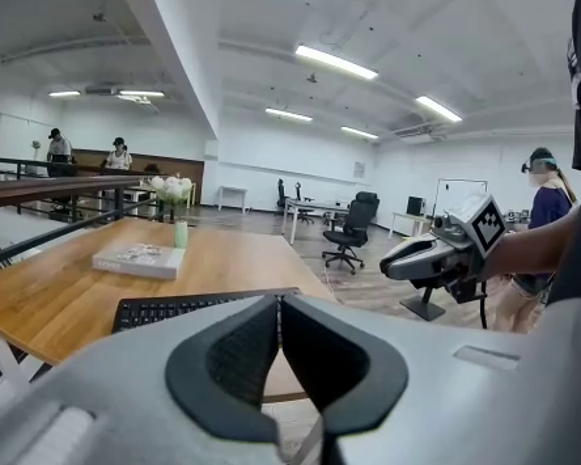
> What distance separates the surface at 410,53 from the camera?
221 cm
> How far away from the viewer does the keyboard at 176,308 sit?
38 cm
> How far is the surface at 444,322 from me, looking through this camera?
169 cm
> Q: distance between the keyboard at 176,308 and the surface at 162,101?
642 cm
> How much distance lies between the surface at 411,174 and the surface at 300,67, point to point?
419 cm
